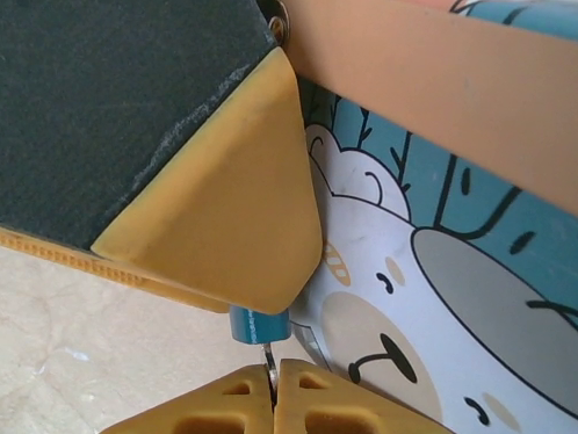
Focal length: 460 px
Between the surface at (59, 392) and the surface at (275, 99), how far is it in centimetres?
20.1 cm.
the surface at (188, 346) further than 9 cm from cam
Reply YES or NO.
YES.
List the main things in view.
In view are a dark grey panel with orange edging, a picture of a white cartoon animal on a teal background, a peach-coloured strip, a small teal cylinder with a thin metal part, and yellow gripper fingers on a pale surface.
In the actual world, the surface at (188, 346) is how far from the point at (259, 325) in centimetres?
13.3 cm.
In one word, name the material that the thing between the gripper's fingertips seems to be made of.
Metal
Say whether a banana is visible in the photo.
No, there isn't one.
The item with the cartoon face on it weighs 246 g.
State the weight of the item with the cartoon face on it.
The item with the cartoon face weighs 246 g.
Determine whether the point at (259, 325) is positioned at a distance of less than 5.4 cm from the camera. Reply YES or NO.
NO.
